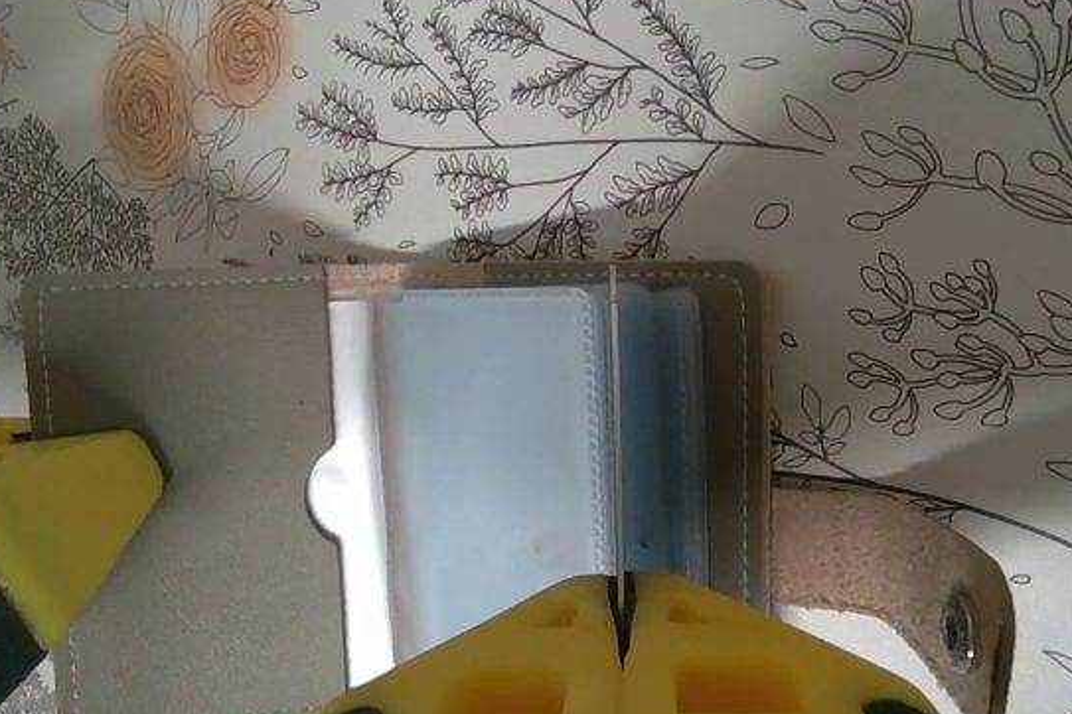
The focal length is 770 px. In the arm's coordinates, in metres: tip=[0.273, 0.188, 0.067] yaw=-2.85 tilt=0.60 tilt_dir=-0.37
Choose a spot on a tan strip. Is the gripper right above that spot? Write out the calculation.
Tan strip: pixel (863, 553)
Where the gripper would land: (746, 502)
Error right in the image ~ 0.018 m
Error up in the image ~ -0.009 m
Image right, in the arm's axes = (cos(yaw), sin(yaw)) = (cos(-2.85), sin(-2.85)) = (-0.958, -0.287)
Image up, in the arm's axes = (-sin(yaw), cos(yaw)) = (0.287, -0.958)
Move = error right * image right + error up * image up = 0.018 * (-0.958, -0.287) + (-0.009) * (0.287, -0.958) = (-0.020, 0.003) m
Target = tip + move = (0.273, 0.188) + (-0.020, 0.003) = (0.253, 0.191) m
Length of the move = sqrt((-0.020)**2 + 0.003**2) = 0.02022 m
Lined up (within 0.02 m)? 0.02022 >= 0.02, so no
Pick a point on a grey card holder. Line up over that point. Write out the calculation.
Grey card holder: pixel (214, 628)
Where the gripper would land: (746, 502)
Error right in the image ~ -0.114 m
Error up in the image ~ -0.037 m
Image right, in the arm's axes = (cos(yaw), sin(yaw)) = (cos(-2.85), sin(-2.85)) = (-0.958, -0.287)
Image up, in the arm's axes = (-sin(yaw), cos(yaw)) = (0.287, -0.958)
Move = error right * image right + error up * image up = -0.114 * (-0.958, -0.287) + (-0.037) * (0.287, -0.958) = (0.099, 0.068) m
Target = tip + move = (0.273, 0.188) + (0.099, 0.068) = (0.372, 0.256) m
Length of the move = sqrt(0.099**2 + 0.068**2) = 0.120 m
Lined up to begin with (within 0.02 m)? 0.120 >= 0.02, so no
